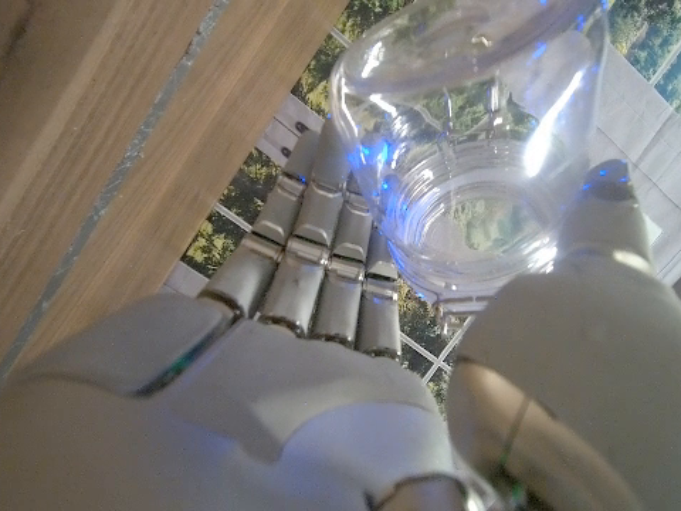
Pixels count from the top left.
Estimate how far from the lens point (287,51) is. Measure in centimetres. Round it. about 45 centimetres
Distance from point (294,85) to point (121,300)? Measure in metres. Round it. about 0.40 metres
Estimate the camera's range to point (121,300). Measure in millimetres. about 495 millimetres
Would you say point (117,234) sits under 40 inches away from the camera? yes
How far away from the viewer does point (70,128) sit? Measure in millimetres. about 247 millimetres
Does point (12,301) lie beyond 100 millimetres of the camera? yes
